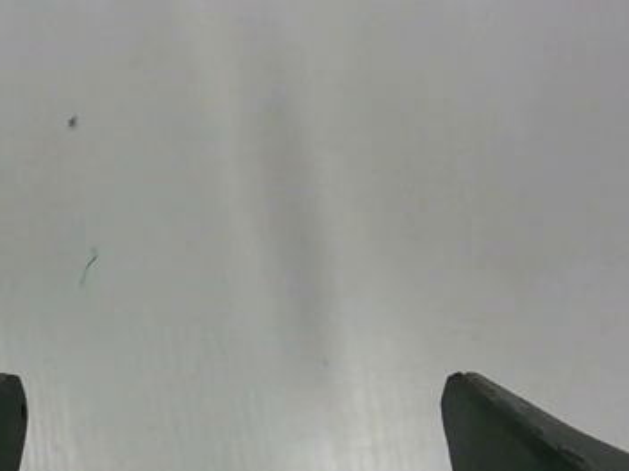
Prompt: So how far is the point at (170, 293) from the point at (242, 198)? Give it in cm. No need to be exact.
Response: The distance of the point at (170, 293) from the point at (242, 198) is about 5 cm.

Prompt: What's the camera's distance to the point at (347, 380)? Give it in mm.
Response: From the viewpoint of this photo, the point at (347, 380) is 320 mm away.

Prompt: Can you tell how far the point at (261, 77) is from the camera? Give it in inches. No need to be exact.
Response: The camera is separated from the point at (261, 77) by 13 in.

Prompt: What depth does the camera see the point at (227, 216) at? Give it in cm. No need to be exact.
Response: Along the camera's viewing axis, the point at (227, 216) is 32 cm out.

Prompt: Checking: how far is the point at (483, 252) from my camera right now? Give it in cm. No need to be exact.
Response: The depth of the point at (483, 252) is 33 cm.

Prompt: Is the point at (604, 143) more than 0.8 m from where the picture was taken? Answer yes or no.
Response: No.

